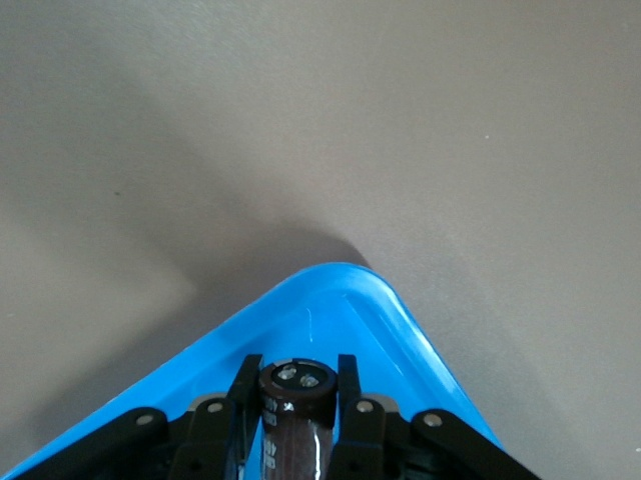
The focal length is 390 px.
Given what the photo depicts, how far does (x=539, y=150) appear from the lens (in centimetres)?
20.7

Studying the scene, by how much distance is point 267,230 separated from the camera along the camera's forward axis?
206mm

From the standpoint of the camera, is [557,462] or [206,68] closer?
[206,68]

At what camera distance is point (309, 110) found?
0.19 m

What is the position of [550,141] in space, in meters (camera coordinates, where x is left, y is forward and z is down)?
(-0.121, 0.206, -0.055)

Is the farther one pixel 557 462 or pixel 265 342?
pixel 557 462

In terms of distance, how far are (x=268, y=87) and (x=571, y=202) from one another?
175 millimetres

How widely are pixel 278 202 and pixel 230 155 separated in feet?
0.11

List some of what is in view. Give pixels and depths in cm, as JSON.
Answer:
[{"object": "electrolytic capacitor", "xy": [297, 414], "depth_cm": 12.8}]

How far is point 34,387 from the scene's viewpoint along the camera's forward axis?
0.22 meters

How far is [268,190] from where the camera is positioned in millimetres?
202

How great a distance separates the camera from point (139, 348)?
21.5 cm

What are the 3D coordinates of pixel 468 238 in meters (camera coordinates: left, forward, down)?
(-0.080, 0.215, -0.003)

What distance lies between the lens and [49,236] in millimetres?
199

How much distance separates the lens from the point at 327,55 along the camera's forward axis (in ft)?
0.62

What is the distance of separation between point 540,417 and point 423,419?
0.600ft

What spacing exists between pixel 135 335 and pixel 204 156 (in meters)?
0.11

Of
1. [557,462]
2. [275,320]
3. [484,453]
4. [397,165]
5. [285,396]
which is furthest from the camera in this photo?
[557,462]
